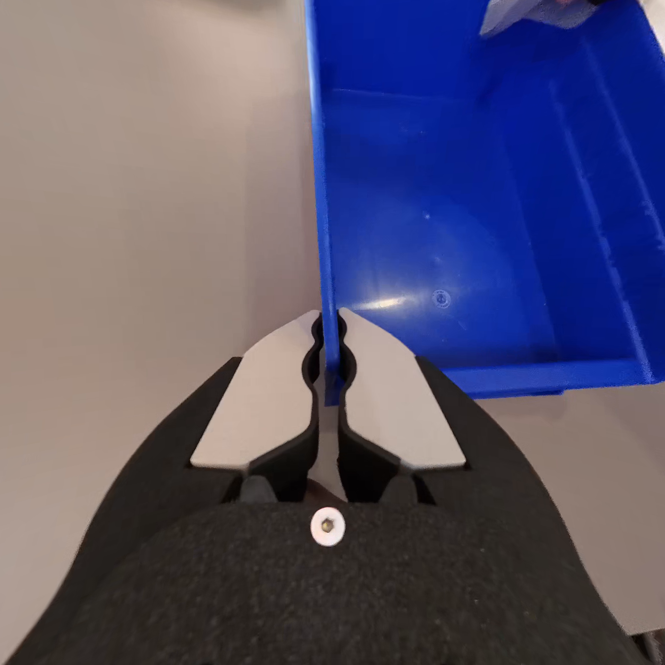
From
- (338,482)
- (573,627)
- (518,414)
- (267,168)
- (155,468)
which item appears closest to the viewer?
(573,627)

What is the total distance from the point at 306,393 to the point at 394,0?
29.4 centimetres

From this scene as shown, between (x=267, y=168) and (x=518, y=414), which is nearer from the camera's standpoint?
(x=518, y=414)

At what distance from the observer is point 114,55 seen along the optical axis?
234mm

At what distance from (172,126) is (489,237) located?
27.8 centimetres

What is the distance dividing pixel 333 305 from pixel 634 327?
7.93 inches

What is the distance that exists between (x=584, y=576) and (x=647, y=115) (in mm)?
259

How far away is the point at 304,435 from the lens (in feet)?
0.226

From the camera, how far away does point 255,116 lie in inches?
9.42

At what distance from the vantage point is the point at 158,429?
7.0 cm

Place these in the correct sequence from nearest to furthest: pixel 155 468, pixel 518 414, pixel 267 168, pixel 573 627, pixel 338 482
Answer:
1. pixel 573 627
2. pixel 155 468
3. pixel 338 482
4. pixel 518 414
5. pixel 267 168

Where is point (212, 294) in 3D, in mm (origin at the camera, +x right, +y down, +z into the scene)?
(-84, -27, 197)

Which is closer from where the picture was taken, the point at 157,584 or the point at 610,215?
the point at 157,584

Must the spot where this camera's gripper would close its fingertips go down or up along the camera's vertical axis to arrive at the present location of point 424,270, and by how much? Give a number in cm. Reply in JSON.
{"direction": "up", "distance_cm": 4.0}

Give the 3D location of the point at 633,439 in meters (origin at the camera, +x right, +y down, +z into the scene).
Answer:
(0.231, 0.082, 0.214)

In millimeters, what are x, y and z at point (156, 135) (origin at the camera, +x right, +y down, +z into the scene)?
(-140, -156, 221)

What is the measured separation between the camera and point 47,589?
0.145m

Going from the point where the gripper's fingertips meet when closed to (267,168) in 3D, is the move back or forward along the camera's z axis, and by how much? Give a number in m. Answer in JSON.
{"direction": "forward", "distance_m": 0.085}

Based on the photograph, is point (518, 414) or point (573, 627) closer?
point (573, 627)

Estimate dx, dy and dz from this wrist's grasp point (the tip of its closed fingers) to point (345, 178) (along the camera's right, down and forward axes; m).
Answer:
(0.012, -0.121, 0.092)

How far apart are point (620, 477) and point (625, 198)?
7.73 inches

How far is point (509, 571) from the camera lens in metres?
0.044

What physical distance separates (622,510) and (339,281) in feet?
0.859

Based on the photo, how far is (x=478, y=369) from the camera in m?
0.158

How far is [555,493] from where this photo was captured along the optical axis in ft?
0.643

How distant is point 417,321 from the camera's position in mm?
212

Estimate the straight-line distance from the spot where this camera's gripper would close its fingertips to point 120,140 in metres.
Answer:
0.226
